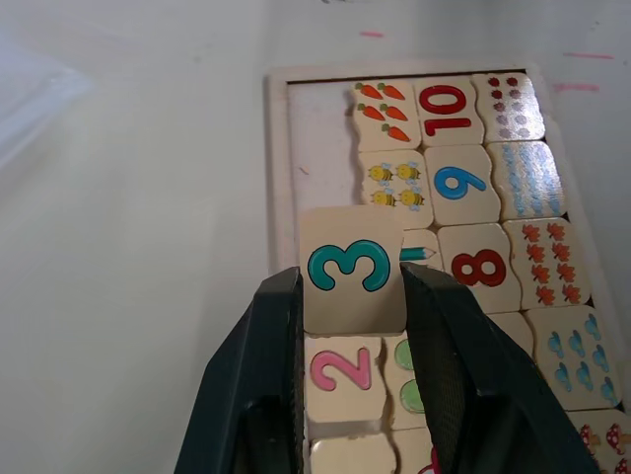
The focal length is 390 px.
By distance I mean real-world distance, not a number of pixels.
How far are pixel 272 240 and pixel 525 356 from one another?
0.11 m

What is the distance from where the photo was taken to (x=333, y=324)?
9.3 cm

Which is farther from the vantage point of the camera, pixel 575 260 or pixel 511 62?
pixel 511 62

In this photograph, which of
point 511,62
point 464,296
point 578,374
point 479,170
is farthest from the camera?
point 511,62

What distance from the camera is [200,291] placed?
0.507ft

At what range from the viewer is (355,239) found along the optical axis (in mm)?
101

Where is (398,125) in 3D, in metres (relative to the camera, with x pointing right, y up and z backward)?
(0.036, 0.049, -0.170)

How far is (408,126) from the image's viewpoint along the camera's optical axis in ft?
0.56

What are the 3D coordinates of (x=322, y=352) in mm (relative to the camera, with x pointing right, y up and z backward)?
(2, -43, -143)

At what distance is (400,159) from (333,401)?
3.95 inches

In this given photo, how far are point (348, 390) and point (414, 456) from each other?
0.102 feet

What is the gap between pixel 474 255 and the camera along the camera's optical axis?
0.500 feet

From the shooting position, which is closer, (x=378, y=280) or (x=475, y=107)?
(x=378, y=280)

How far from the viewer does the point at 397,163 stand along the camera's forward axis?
16.5cm

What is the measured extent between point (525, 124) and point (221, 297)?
15.2 centimetres

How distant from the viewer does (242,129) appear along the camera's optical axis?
0.18m

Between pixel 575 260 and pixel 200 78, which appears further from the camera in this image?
pixel 200 78

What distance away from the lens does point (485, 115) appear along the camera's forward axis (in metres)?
0.17

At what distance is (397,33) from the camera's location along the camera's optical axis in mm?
193

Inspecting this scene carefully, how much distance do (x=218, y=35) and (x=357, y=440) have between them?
0.19m

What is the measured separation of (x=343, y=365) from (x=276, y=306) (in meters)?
0.07

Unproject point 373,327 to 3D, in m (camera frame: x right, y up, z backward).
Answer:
(0.013, -0.022, -0.093)

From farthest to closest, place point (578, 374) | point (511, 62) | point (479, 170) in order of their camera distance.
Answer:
point (511, 62), point (479, 170), point (578, 374)
